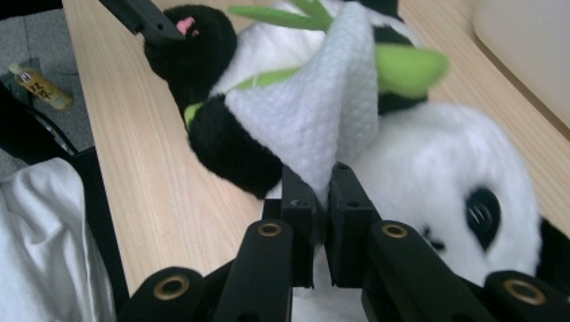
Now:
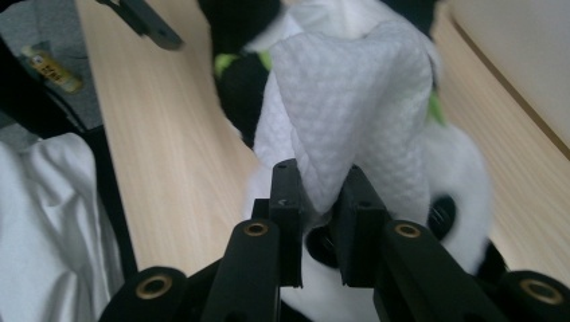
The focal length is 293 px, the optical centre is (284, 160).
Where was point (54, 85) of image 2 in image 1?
[42, 102]
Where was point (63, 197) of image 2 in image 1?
[49, 232]
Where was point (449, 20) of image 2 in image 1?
[466, 33]
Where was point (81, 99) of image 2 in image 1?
[71, 117]
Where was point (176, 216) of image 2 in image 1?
[179, 256]
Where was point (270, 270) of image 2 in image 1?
on the gripper
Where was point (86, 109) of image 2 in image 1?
[76, 127]
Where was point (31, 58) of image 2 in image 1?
[19, 75]
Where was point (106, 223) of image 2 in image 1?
[97, 259]
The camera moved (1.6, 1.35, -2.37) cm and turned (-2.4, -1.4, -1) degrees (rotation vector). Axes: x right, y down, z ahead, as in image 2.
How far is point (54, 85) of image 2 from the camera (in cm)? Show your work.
Match in image 1: (42, 102)
Lens distortion: small
With the camera's turn undone = (42, 102) rotated by (2.4, 1.4, 1) degrees = (53, 86)
Disparity in x = 53 - 54 = -1 px, too small to triangulate
Depth by eye ≈ 112.8 cm
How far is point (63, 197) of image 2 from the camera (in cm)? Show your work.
Match in image 1: (49, 232)
Lens distortion: small
With the camera's turn undone = (49, 232) rotated by (2.4, 1.4, 1) degrees = (61, 214)
Disparity in y = 214 - 197 = 17 px
Pixels from centre = 214 - 160 = 54 px
Depth = (focal length * move down - pixels from centre * move ahead) / disparity = (293 * 1.35 - 54 * (-2.37)) / 17 = (395.55 - (-127.98)) / 17 = 523.53 / 17 = 30.8 cm
